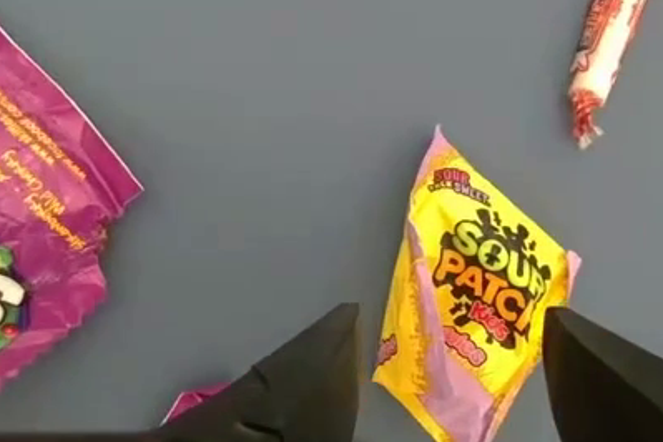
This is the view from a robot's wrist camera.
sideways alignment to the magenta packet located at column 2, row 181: Left by 0.102 m.
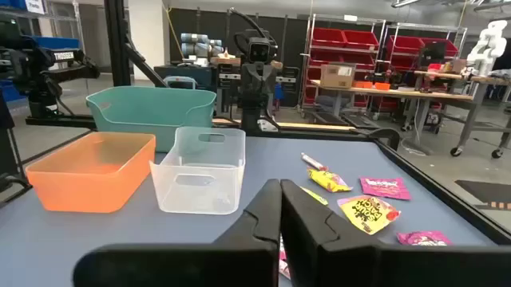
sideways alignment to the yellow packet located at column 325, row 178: Right by 0.118 m.
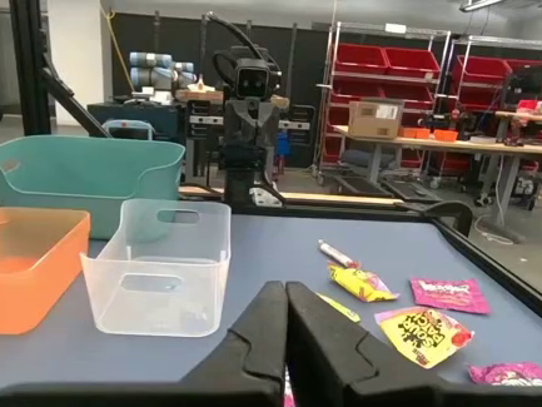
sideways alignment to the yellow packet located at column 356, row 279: Right by 0.118 m.
